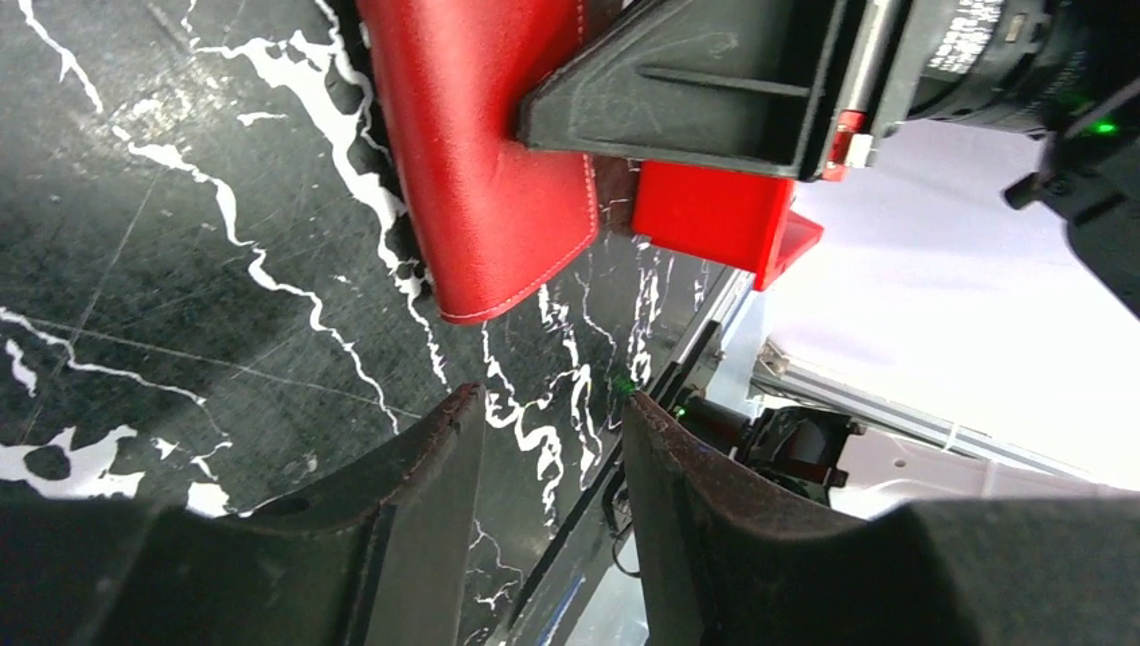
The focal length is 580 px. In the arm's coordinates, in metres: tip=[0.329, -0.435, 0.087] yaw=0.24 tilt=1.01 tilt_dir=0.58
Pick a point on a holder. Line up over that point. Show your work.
Holder: pixel (485, 150)
Where the gripper would land: (367, 316)
Error right in the image ≈ 0.030 m
Error up in the image ≈ 0.049 m
Image right, in the arm's axes = (cos(yaw), sin(yaw)) = (cos(0.24), sin(0.24)) = (0.971, 0.238)
Image up, in the arm's axes = (-sin(yaw), cos(yaw)) = (-0.238, 0.971)
Move = error right · image right + error up · image up = 0.030 · (0.971, 0.238) + 0.049 · (-0.238, 0.971) = (0.017, 0.055) m
Target = tip + move = (0.329, -0.435) + (0.017, 0.055) = (0.346, -0.380) m
Length of the move = √(0.017² + 0.055²) = 0.058 m
Lined up already (within 0.02 m)? 0.058 ≥ 0.02, so no
